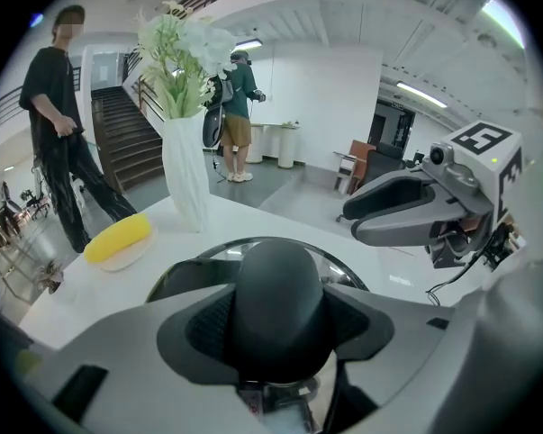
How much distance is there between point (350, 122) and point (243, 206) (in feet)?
8.725

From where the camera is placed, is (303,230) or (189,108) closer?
(189,108)

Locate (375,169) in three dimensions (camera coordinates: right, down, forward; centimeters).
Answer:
(126.6, -58.1, 135.4)

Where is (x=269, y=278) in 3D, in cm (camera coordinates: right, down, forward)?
(-0.2, 4.6, 9.6)

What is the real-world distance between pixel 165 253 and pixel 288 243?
24.1cm

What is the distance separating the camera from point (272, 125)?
2.154 m

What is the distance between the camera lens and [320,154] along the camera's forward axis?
239.0 centimetres

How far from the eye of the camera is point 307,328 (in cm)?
7.2

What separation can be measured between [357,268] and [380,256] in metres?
0.082

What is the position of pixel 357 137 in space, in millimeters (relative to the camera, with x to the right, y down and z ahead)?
(1520, -1424, 1954)

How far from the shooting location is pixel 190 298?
74mm

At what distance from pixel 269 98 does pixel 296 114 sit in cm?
66.7

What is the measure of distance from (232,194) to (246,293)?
5.114 ft

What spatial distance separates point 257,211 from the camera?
356mm

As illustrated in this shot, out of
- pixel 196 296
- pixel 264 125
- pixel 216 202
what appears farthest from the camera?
pixel 264 125

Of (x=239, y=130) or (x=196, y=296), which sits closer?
(x=196, y=296)

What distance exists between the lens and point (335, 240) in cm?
27.7

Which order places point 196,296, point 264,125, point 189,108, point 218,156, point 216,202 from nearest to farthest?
point 196,296
point 189,108
point 216,202
point 264,125
point 218,156

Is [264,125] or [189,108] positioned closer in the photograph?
[189,108]

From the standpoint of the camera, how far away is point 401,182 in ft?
0.375

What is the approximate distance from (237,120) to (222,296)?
1.789 m

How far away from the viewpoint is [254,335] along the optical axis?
6.8 centimetres

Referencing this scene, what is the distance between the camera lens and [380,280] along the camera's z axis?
0.645 ft
